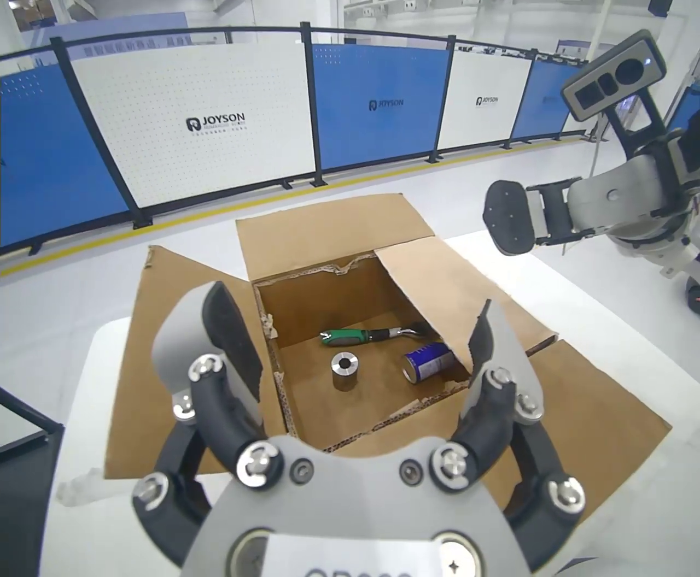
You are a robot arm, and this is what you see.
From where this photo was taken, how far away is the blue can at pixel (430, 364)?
Around 38.7 cm.

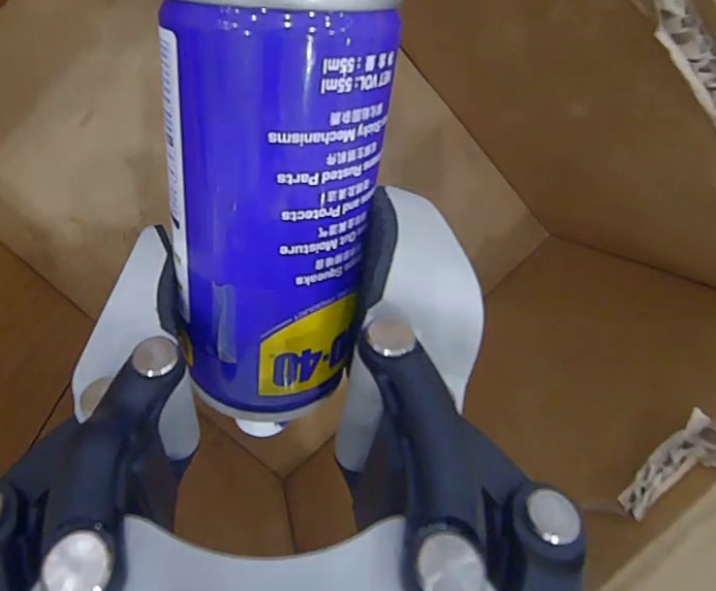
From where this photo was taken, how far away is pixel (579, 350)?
Around 24.8 cm.

